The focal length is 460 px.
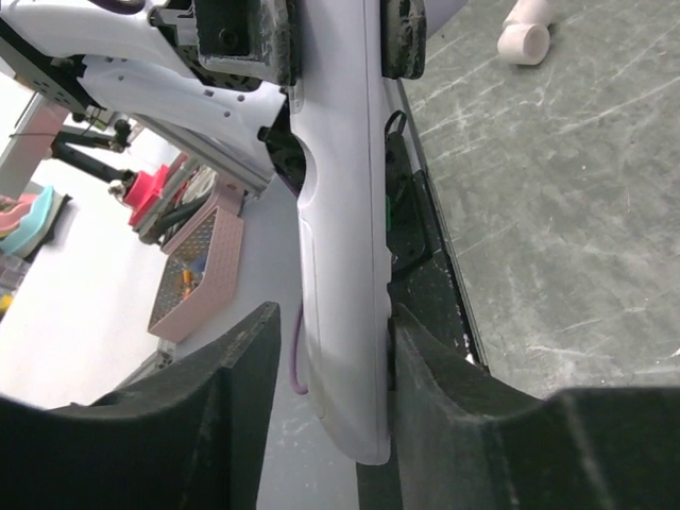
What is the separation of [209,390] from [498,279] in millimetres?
297

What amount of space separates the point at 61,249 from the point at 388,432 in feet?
10.197

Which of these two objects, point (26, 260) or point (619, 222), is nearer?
point (619, 222)

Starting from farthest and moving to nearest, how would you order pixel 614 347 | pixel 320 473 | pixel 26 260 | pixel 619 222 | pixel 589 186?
1. pixel 26 260
2. pixel 320 473
3. pixel 589 186
4. pixel 619 222
5. pixel 614 347

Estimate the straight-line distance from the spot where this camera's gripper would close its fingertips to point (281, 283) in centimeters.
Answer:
44.2

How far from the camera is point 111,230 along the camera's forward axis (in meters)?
3.005

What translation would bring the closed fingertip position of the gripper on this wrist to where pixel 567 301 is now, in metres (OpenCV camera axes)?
(0.149, 0.012, 0.143)

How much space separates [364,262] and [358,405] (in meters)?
0.041

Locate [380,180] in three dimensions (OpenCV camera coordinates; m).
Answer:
(0.010, -0.018, 0.108)

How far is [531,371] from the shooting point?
289mm

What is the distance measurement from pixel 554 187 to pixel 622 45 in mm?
132

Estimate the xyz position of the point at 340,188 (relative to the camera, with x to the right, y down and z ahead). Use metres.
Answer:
(0.000, -0.016, 0.109)

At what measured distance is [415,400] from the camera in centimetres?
7.5

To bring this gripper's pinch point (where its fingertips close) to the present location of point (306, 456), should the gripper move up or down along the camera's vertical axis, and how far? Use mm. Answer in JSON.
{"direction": "down", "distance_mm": 157}

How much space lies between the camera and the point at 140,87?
41.5cm

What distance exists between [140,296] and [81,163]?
1764 millimetres

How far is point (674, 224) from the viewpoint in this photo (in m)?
0.264

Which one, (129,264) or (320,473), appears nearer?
(320,473)

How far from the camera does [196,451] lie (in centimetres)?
6.7

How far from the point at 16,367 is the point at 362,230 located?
2.732 metres

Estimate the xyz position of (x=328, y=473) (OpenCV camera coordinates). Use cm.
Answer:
(-0.9, 17.6, 37.2)

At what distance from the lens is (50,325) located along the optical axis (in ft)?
8.082

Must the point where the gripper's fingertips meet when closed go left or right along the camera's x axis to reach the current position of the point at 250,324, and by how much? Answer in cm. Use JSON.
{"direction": "left", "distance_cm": 2.0}

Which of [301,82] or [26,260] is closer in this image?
[301,82]

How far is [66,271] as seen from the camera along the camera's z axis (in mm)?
2685

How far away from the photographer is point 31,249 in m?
2.709

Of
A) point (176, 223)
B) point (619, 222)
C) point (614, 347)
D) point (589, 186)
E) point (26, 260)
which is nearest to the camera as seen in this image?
point (614, 347)
